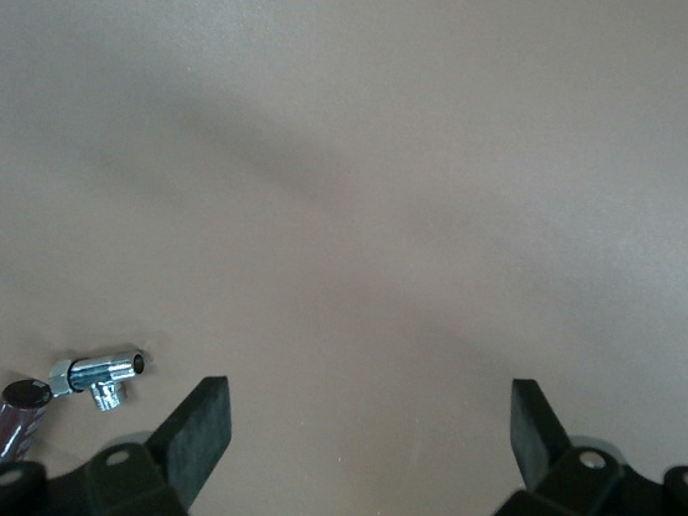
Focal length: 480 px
> In this image, is the metal fitting located at (x=103, y=374) less than 0.14 metres from the tips of the fingers?
nope
